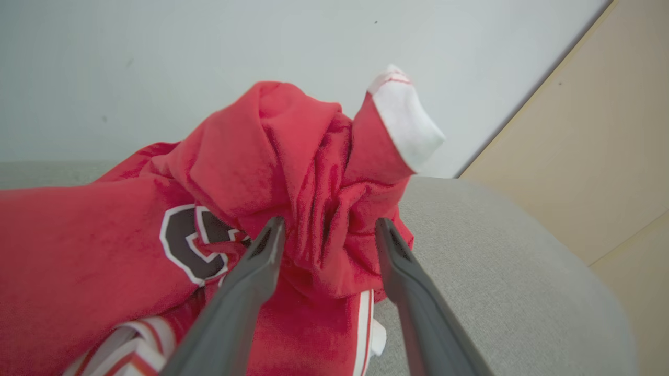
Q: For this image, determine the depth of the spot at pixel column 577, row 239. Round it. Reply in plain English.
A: It's roughly 71 cm from the lens.
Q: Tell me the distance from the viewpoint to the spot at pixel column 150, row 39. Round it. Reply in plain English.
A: About 34 cm.
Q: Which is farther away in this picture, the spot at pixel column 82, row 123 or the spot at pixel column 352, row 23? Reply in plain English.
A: The spot at pixel column 352, row 23 sits farther back.
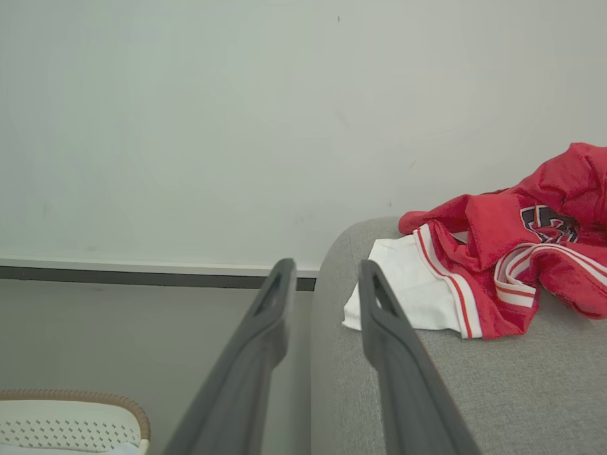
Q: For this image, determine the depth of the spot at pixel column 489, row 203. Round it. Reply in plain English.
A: It's roughly 32 cm from the lens.
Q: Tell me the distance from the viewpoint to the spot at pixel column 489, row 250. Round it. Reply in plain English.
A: About 30 cm.
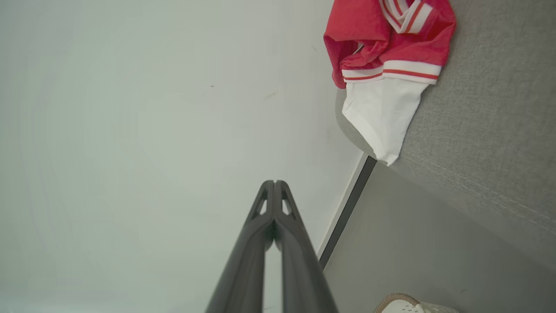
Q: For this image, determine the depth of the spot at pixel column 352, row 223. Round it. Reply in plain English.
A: It's roughly 85 cm from the lens.
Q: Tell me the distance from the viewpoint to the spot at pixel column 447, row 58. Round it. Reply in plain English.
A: About 18 cm.
